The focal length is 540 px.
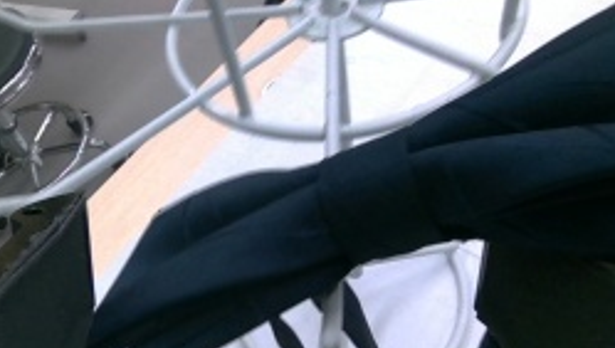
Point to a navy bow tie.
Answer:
(472,188)

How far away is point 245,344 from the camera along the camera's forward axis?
0.308 metres

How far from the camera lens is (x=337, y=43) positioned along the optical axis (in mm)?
151

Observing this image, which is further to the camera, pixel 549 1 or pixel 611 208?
pixel 549 1

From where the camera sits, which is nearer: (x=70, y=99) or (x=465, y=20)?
(x=465, y=20)

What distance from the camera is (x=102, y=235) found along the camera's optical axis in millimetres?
383

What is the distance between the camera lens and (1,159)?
1.199 meters

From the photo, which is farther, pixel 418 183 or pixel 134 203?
pixel 134 203

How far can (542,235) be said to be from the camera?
7.5cm

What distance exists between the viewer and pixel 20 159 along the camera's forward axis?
3.752 ft

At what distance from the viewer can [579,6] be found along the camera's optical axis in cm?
45.8

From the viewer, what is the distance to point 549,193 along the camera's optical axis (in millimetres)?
73

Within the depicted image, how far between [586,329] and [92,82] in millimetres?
1593

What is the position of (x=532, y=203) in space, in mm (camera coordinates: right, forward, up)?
(29, 75, -4)

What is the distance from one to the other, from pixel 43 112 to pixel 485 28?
1.189 m

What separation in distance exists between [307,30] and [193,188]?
0.247 meters

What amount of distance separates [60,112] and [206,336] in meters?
1.383

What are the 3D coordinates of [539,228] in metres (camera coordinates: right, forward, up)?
(0.030, 0.075, -0.007)
